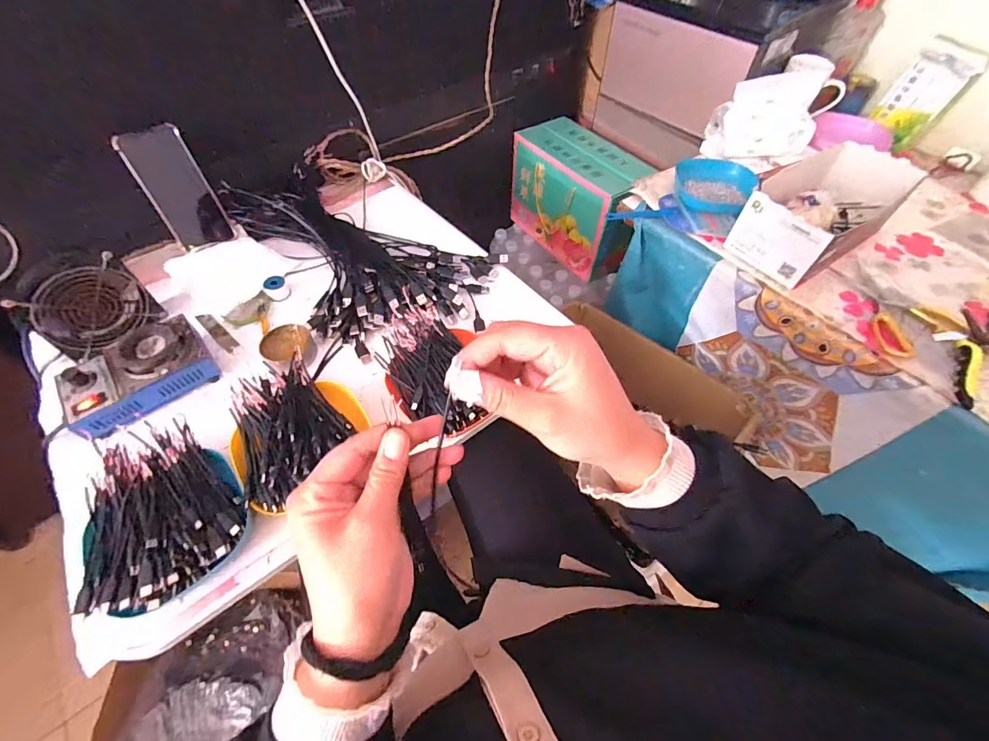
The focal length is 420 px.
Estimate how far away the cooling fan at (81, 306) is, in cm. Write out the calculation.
Edges: (39, 265), (111, 345)
Physical size ≈ 13.6 cm
Size in the image = √((111 − 39)² + (345 − 265)²) = 108 px
Depth = focal length × physical size ÷ size in the image = 420 × 13.6 ÷ 108 = 52.9 cm
